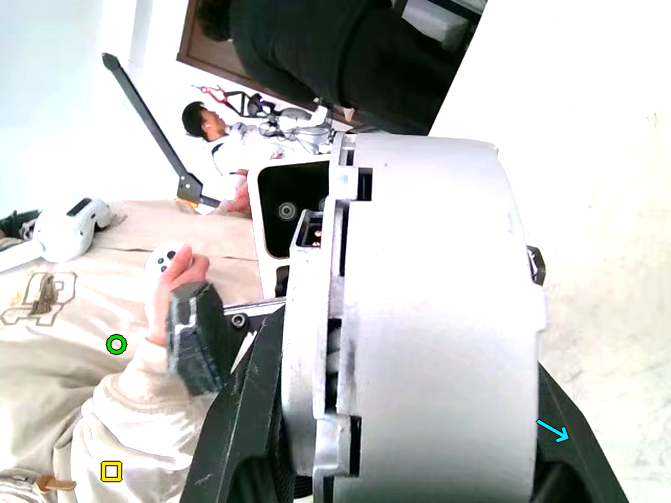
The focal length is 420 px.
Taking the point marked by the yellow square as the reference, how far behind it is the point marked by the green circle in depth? It's 132 mm farther away.
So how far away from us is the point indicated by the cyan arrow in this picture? Maybe 65 mm.
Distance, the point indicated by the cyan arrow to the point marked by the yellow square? Roughly 514 mm.
